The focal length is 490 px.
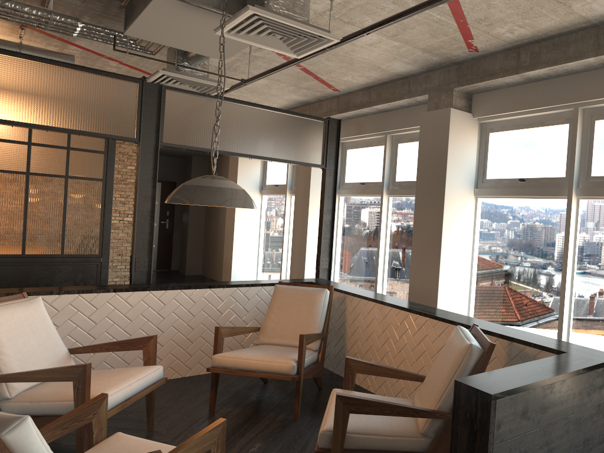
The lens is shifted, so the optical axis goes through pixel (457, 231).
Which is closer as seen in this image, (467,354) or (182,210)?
(467,354)

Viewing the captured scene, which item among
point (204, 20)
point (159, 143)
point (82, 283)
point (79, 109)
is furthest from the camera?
point (82, 283)

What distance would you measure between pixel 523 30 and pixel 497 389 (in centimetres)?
286

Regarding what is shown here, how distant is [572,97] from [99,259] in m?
5.27

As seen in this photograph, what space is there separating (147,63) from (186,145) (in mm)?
1324

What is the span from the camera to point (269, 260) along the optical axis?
8878 mm

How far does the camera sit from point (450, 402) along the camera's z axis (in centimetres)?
268

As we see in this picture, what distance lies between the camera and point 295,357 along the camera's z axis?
3.77m

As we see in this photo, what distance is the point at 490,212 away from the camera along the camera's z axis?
5020 millimetres

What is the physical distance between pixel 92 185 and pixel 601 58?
5.39 metres

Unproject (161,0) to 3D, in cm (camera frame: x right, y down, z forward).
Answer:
(-191, -149, 316)

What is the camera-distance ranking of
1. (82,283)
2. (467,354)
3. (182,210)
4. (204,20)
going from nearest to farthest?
(467,354) → (204,20) → (82,283) → (182,210)

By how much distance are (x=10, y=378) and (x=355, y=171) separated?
15.2 ft

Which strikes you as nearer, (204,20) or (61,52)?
(204,20)

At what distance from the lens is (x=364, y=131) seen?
21.2 ft

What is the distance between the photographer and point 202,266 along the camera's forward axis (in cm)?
1109

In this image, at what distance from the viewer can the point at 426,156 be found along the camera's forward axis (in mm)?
5026

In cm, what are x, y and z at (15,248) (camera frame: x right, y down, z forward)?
(-445, 17, 494)

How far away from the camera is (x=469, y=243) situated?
16.6 ft

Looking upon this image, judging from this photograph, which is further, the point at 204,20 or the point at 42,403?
the point at 204,20

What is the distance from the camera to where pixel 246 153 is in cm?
543

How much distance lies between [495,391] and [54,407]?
2.50 metres

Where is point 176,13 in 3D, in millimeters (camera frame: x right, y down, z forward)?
(-1935, -1495, 3371)
